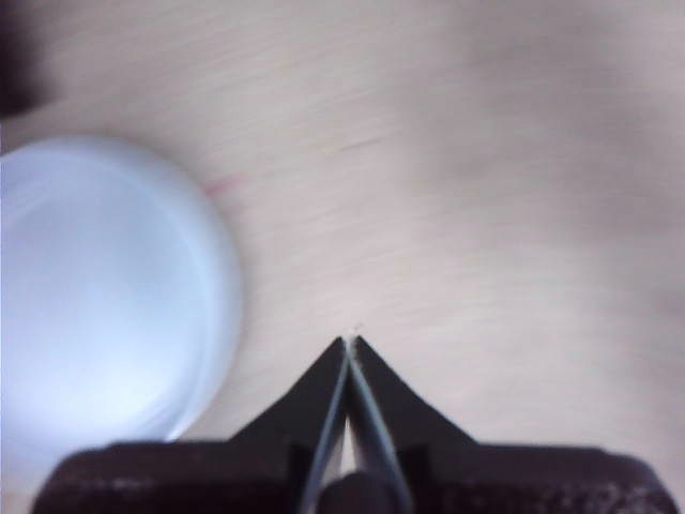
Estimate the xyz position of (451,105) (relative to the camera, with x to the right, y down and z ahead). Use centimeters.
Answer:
(6.1, -9.1, 29.4)

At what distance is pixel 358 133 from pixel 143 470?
26.5cm

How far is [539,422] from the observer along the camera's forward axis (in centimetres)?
27.5

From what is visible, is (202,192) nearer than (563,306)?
No

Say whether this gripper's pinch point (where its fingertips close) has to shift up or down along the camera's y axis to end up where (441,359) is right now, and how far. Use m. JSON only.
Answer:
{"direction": "down", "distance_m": 0.035}

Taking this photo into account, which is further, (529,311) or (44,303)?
(44,303)

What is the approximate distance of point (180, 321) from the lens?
299 millimetres

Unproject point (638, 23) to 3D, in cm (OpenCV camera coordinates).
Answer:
(17.2, -13.9, 28.9)

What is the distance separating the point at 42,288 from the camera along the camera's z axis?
30.8cm

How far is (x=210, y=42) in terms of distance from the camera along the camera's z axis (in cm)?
31.1

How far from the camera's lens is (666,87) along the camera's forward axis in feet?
0.932

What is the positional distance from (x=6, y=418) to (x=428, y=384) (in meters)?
0.266

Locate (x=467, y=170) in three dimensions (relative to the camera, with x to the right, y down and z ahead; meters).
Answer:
(0.070, -0.051, 0.290)

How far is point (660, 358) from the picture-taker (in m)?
0.273

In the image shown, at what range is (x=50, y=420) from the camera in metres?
0.302

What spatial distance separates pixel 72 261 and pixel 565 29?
1.104ft

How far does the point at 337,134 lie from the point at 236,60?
0.082 m

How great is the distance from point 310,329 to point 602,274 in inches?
6.80

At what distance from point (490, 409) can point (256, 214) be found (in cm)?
18.1

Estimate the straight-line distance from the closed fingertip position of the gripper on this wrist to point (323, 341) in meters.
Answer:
0.160

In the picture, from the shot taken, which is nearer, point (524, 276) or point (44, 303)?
point (524, 276)

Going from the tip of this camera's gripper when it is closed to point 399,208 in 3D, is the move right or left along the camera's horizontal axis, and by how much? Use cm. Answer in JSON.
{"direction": "right", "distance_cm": 3.0}

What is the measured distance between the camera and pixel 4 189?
1.031 feet

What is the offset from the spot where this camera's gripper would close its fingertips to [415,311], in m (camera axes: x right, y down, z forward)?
(0.039, 0.007, 0.153)

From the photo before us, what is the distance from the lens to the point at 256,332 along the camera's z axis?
294mm
